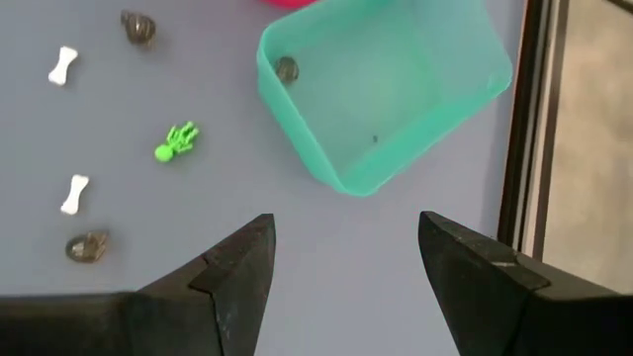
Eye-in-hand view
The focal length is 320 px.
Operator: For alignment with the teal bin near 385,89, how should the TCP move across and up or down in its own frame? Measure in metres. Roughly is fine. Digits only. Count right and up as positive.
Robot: [0.05, 0.03]
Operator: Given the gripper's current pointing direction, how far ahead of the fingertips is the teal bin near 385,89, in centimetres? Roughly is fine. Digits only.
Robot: 21
